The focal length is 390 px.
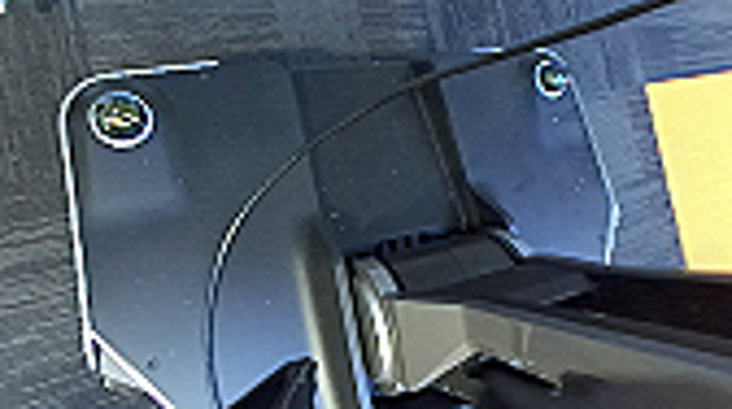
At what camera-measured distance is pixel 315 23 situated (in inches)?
28.79

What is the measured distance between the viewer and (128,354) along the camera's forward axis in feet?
1.121

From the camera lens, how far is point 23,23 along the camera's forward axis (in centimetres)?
57.2

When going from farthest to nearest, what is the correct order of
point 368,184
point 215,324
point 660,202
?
point 660,202, point 368,184, point 215,324

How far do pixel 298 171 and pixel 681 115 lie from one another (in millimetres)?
1094

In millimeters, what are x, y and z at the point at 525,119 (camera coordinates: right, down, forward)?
(226, -132, 536)

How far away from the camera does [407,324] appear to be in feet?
1.028

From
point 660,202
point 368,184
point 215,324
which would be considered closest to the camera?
point 215,324

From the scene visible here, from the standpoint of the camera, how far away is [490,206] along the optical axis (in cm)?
48.9

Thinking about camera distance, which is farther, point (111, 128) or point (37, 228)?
point (37, 228)

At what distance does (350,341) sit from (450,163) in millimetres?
265

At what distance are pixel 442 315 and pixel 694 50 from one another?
52.52 inches

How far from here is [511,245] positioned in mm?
390

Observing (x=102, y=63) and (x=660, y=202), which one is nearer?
(x=102, y=63)

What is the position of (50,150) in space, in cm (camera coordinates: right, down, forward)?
(-46.1, -9.7, 57.5)

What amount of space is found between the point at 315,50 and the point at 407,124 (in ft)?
1.040

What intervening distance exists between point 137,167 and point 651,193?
3.796 ft

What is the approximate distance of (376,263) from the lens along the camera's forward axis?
36.3 cm

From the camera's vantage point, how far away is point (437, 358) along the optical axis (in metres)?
0.292

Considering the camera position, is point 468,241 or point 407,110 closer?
point 468,241

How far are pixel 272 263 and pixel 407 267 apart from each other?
0.450 ft

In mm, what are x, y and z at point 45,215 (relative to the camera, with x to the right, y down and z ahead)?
(-459, 0, 566)

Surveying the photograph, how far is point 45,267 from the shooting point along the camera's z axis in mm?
560
